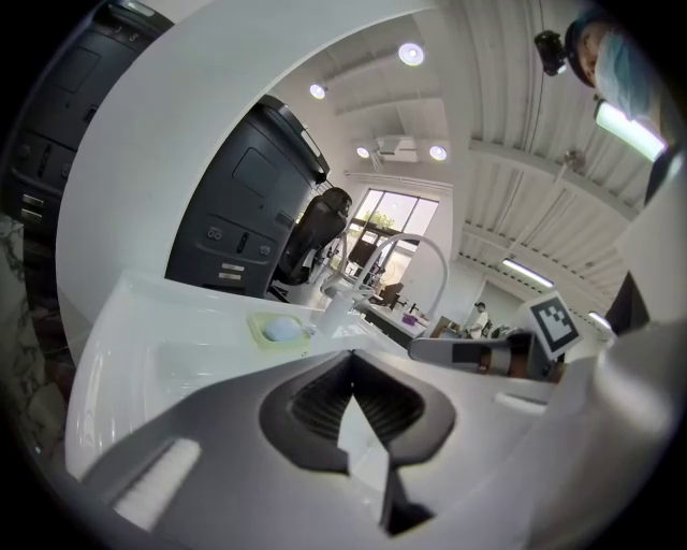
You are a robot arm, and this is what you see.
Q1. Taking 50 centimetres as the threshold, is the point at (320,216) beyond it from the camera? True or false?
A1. true

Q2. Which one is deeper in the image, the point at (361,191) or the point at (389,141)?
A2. the point at (361,191)

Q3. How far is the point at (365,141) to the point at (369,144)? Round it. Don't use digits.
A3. twenty-one centimetres

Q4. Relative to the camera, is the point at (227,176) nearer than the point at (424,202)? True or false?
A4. true

